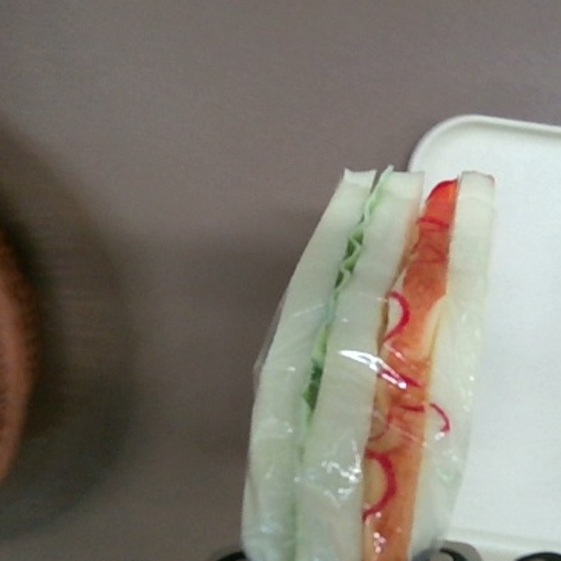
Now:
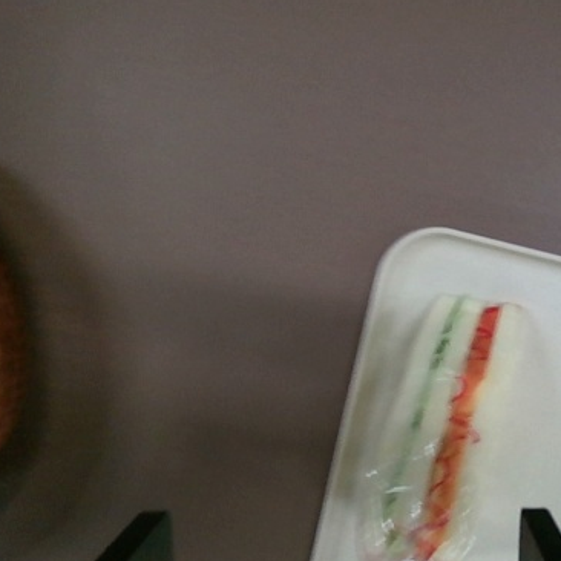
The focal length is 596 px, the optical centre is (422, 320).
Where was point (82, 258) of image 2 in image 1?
[82, 194]
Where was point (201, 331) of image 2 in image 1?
[225, 257]
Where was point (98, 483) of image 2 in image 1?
[140, 426]
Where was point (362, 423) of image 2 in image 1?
hidden
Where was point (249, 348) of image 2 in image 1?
[279, 268]
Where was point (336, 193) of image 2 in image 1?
[352, 92]
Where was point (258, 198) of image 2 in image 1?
[268, 106]
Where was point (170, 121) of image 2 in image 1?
[158, 30]
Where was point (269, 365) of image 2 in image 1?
hidden
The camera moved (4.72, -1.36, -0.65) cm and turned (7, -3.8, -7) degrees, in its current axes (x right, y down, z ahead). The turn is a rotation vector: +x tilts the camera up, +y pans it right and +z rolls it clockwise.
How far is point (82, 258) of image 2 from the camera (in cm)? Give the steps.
Match in image 1: (82, 194)
Lens distortion: small
Without the rotation = (82, 194) rotated by (-7, 3.8, 7) degrees = (151, 236)
Shift in x = 151 - 82 = 69 px
Pixels from centre = 151 - 422 = -271 px
Depth = (focal length × move right - pixels from centre × move ahead) / shift = (596 × 4.72 - (-271) × (-0.65)) / 69 = (2813.12 - 176.15) / 69 = 2636.97 / 69 = 38.2 cm
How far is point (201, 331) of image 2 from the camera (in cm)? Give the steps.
Match in image 1: (225, 257)
Lens distortion: small
Without the rotation = (225, 257) rotated by (-7, 3.8, 7) degrees = (274, 310)
Shift in x = 274 - 201 = 73 px
Pixels from centre = 274 - 422 = -148 px
Depth = (focal length × move right - pixels from centre × move ahead) / shift = (596 × 4.72 - (-148) × (-0.65)) / 73 = (2813.12 - 96.2) / 73 = 2716.92 / 73 = 37.2 cm
